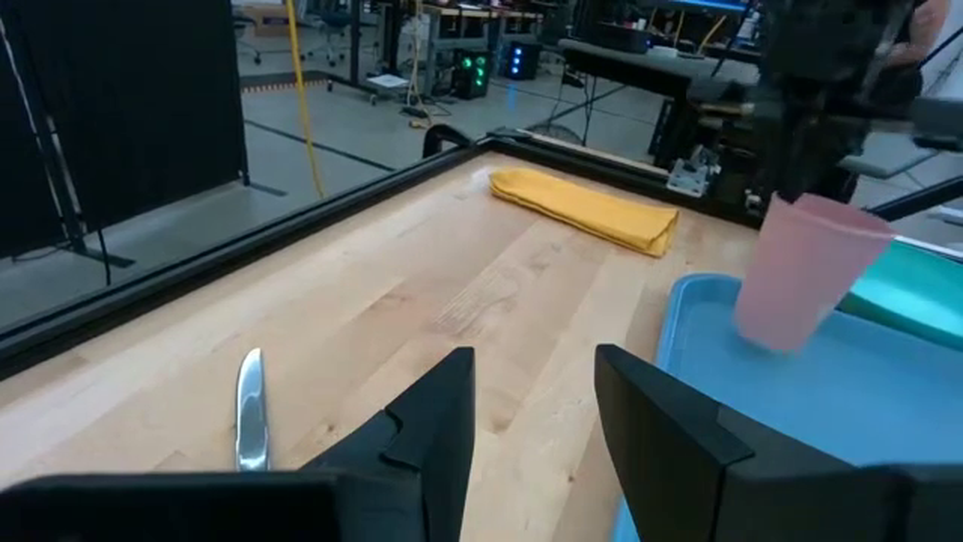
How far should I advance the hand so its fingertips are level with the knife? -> Roughly 10.8 centimeters.
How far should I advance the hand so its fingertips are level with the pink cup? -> Roughly 22.4 centimeters.
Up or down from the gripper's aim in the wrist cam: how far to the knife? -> Down 12.0 centimeters.
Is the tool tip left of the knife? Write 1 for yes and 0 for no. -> 0
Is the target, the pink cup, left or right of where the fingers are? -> Right.
